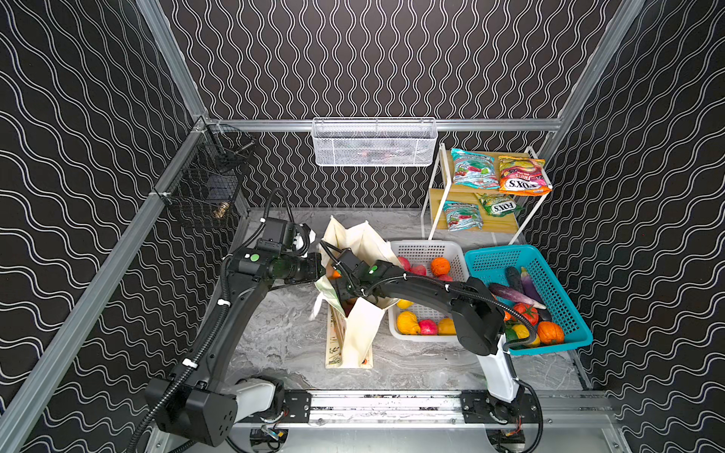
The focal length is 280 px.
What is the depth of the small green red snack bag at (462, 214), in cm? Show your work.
Edge pixels: (445, 216), (479, 213)
Physical size ≈ 11.3 cm
Size in pixels = √((479 − 445)² + (216 − 213)²) = 34 px
Distance from the camera = focal length × physical size ÷ size in pixels = 280 × 11.3 ÷ 34 = 93.1 cm
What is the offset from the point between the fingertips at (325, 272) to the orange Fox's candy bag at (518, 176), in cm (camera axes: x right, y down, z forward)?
54.5, -27.0, 4.8
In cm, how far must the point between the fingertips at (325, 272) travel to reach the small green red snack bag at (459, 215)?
48.6
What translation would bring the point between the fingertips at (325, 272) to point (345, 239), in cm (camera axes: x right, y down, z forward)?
4.8, -8.7, 7.9
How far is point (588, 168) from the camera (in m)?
0.84
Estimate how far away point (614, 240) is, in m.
0.74
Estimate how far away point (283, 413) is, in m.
0.74
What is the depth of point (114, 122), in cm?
60.9
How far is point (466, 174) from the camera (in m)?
0.81
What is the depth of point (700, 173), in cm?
54.6
